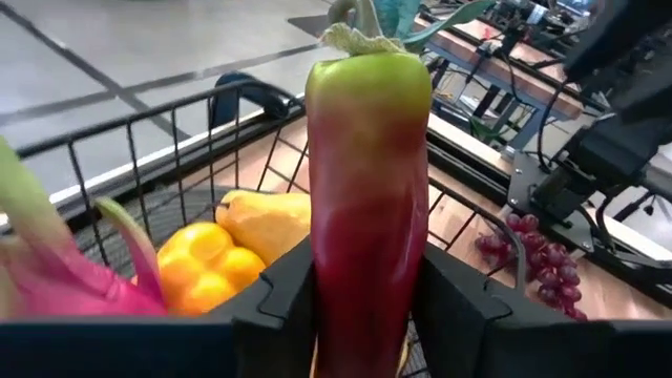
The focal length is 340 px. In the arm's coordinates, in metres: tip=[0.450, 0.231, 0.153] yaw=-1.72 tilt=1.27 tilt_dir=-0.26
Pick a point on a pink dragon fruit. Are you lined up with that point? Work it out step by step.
Pink dragon fruit: at (43, 284)
Going straight down, the gripper lands: below the image
Error right in the image ≈ -0.097 m
Error up in the image ≈ -0.007 m, ignoring height (the point only appears above the landing spot because of the viewpoint)
Image right, in the arm's axes = (cos(yaw), sin(yaw)) = (cos(-1.72), sin(-1.72)) = (-0.149, -0.989)
Image up, in the arm's axes = (-sin(yaw), cos(yaw)) = (0.989, -0.149)
Move = error right × image right + error up × image up = -0.097 × (-0.149, -0.989) + (-0.007) × (0.989, -0.149) = (0.008, 0.097) m
Goal = tip + move = (0.450, 0.231) + (0.008, 0.097) = (0.458, 0.328) m
Distance to move = √(0.008² + 0.097²) = 0.097 m
Lined up (within 0.02 m)? 0.097 ≥ 0.02, so no
